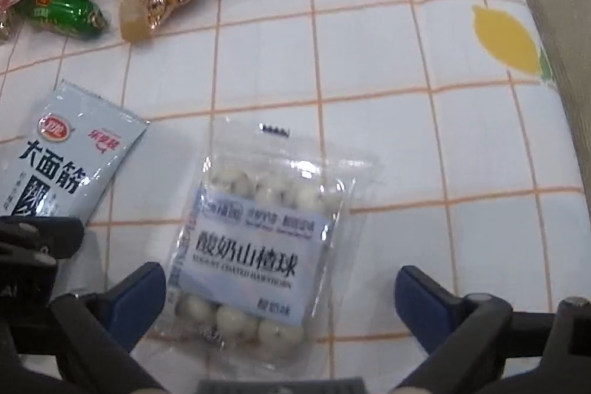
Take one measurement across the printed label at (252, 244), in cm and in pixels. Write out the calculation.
True size: about 3.7 cm
Edges: (237, 307), (262, 205)
Size in the image = sqrt((262 - 237)^2 + (307 - 205)^2) = 105 px
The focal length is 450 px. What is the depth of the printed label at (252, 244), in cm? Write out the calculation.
Distance = focal length * true size / size in the image = 450 * 3.7 / 105 = 15.9 cm
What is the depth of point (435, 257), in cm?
15.8
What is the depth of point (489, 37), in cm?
18.3
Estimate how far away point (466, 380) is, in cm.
6.2
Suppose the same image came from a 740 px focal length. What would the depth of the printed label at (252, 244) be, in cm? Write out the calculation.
Distance = focal length * true size / size in the image = 740 * 3.7 / 105 = 26.1 cm
